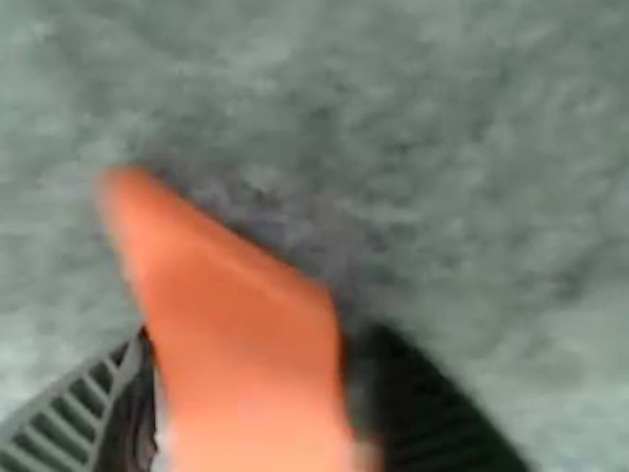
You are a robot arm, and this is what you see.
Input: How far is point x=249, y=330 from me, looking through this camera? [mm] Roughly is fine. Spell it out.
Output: one hundred twenty-two millimetres
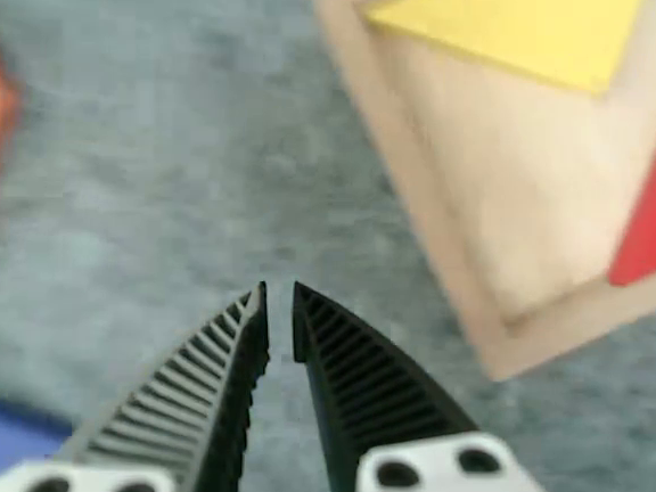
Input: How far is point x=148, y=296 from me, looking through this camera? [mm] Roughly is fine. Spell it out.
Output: one hundred fifty-five millimetres
